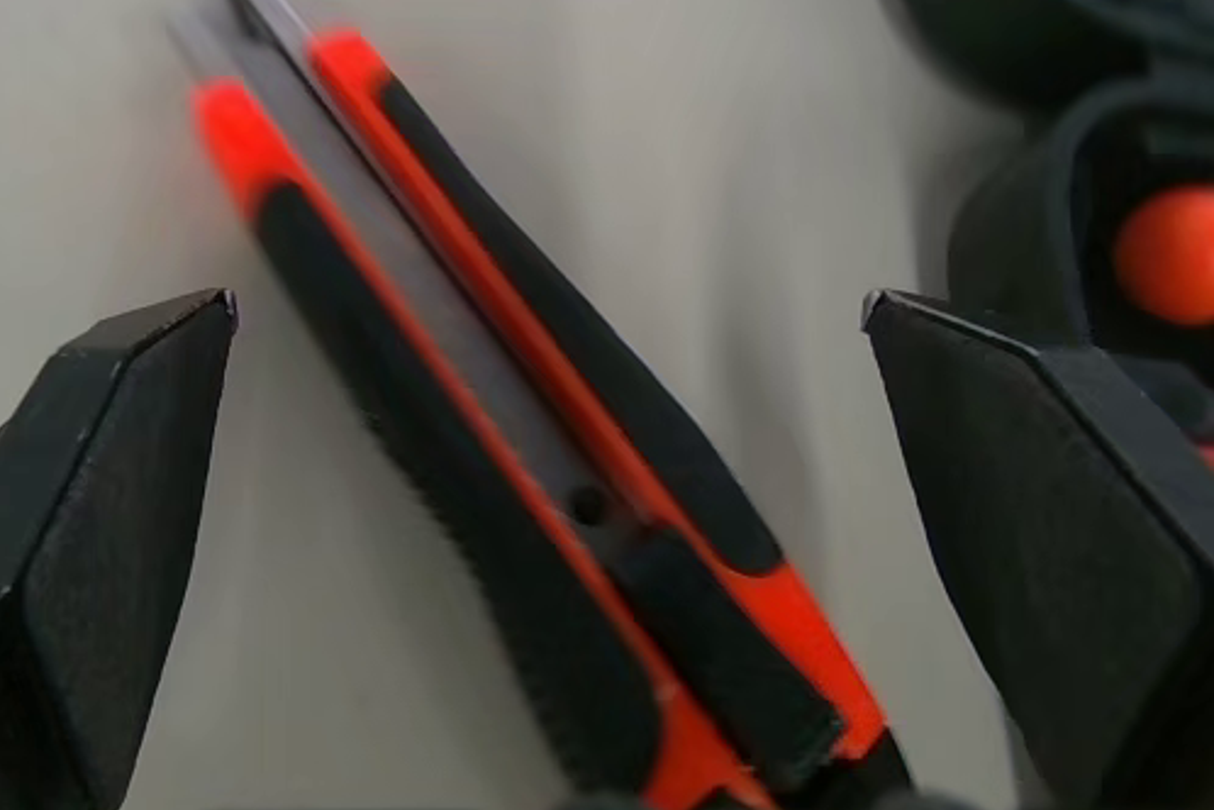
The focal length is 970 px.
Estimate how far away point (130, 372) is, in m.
0.075
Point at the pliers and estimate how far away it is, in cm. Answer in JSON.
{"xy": [691, 684], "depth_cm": 10.9}
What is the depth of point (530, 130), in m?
0.154
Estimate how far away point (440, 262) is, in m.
0.134
